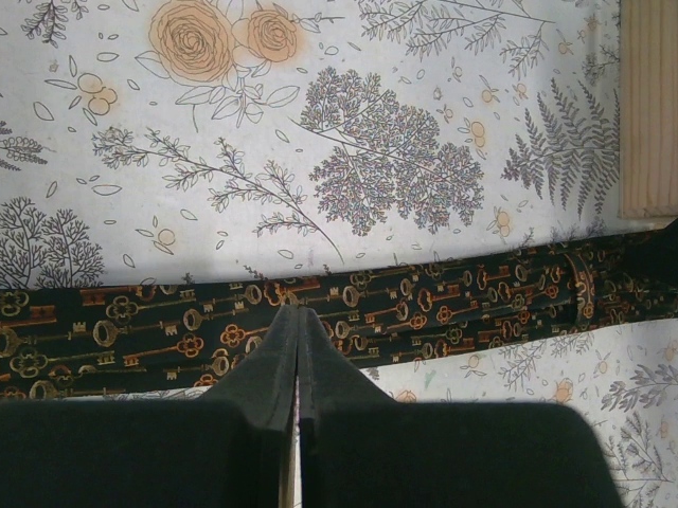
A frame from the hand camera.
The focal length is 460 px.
Please tell me the depth of the point at (641, 302) as seen from the camera. (in inches) Number only.
Answer:
14.3
Please tell me the depth of the point at (164, 346) as seen from the camera. (in inches) Number only.
Answer:
7.6
Please tell me the depth of the point at (25, 388) as seen from the camera. (in inches) Number only.
Answer:
6.6
Please tell me the depth of the point at (461, 349) as seen from the camera. (in inches) Number only.
Answer:
10.9
Please tell me the depth of the point at (641, 452) as seen from the camera. (in inches) Number only.
Answer:
14.8
Please tell me the depth of the point at (590, 314) as seen from the camera. (in inches) Number only.
Answer:
13.0
